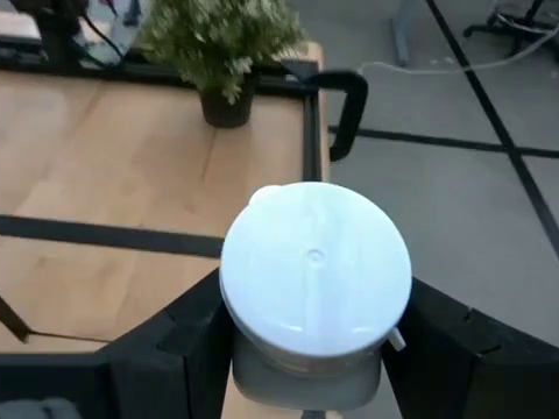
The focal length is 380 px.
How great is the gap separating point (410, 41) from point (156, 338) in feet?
9.751

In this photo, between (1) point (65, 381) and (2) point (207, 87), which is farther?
(2) point (207, 87)

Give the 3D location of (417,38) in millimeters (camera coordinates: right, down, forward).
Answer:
(957, -1188, 2668)

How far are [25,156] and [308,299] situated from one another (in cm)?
48.0

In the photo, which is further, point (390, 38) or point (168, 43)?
point (390, 38)

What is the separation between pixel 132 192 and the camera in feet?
1.353

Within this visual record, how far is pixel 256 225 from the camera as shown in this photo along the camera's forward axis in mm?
82

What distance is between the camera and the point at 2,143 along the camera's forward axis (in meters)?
0.443

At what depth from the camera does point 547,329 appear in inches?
49.86

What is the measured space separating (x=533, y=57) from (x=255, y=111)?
113.49 inches

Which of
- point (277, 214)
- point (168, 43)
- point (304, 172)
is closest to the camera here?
point (277, 214)

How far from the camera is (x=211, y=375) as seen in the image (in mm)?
74

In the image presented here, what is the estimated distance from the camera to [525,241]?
4.965ft

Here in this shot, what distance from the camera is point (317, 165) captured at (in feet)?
1.442

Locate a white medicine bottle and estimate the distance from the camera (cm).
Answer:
[315, 274], 7.7 cm

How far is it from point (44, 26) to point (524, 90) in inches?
102.46

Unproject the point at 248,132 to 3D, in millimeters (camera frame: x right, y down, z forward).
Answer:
(-42, -102, 499)

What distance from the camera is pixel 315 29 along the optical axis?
2.614m
